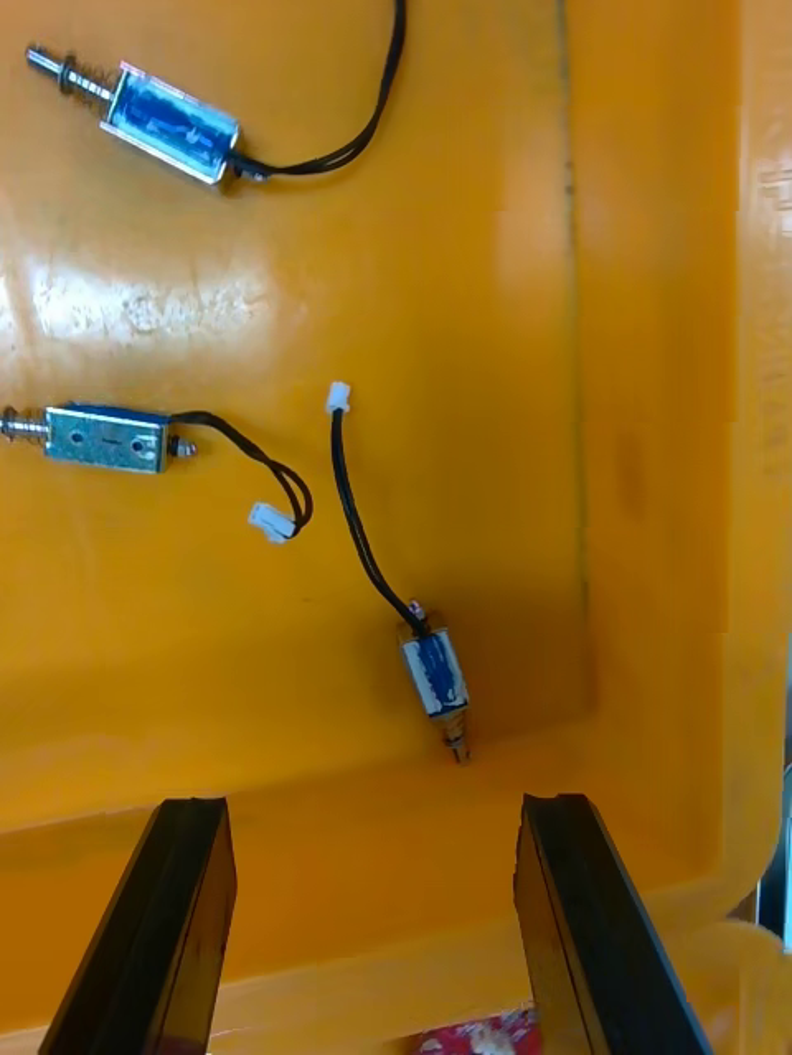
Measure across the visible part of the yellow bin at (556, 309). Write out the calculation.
True span: about 24.7 cm
Edge pixels: (395, 1036), (396, 83)
Span in pixels = sqrt((396 - 395)^2 + (1036 - 83)^2) = 953 px
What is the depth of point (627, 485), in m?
0.18
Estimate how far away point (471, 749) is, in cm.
22.2
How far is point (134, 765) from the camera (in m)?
0.21
